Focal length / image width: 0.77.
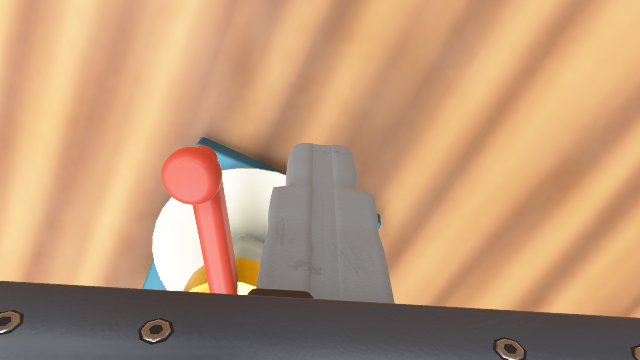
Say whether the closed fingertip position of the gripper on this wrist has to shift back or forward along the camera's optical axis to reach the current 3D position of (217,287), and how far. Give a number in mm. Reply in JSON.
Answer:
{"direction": "forward", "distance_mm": 52}

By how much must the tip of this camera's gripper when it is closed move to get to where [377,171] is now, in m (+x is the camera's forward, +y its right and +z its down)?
(0.109, 0.032, -0.002)

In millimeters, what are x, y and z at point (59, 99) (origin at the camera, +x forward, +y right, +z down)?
(265, -140, -43)

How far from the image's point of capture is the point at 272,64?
25.0 centimetres

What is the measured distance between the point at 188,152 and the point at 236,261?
78mm

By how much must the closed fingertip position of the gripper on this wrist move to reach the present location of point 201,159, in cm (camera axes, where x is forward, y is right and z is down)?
(1.4, -4.3, -0.4)

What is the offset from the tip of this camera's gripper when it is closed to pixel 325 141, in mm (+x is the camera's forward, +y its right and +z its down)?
(103, 3, -18)

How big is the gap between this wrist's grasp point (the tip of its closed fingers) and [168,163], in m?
0.057

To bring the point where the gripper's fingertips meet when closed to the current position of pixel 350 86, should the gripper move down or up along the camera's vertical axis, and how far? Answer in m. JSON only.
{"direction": "up", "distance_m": 0.045}

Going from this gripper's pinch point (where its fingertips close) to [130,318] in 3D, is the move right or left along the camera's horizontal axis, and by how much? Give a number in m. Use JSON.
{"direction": "left", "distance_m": 0.027}

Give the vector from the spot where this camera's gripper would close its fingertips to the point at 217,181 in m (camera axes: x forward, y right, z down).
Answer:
(0.018, -0.038, 0.004)

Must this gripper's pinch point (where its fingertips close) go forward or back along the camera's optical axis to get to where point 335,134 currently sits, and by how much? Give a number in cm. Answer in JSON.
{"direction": "forward", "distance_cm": 10.1}

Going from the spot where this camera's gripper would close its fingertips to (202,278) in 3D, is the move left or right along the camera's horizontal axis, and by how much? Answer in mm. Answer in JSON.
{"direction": "left", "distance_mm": 55}

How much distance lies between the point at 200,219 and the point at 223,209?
0.010 meters

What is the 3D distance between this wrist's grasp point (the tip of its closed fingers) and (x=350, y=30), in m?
0.104

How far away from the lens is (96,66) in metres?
0.256

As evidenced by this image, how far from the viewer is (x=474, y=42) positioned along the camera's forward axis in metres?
0.239

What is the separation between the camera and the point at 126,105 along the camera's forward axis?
26.4 centimetres

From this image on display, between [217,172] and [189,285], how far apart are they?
7.9cm

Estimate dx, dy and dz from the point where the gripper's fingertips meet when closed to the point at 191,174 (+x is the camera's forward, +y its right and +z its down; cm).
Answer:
(1.5, -4.6, 0.1)
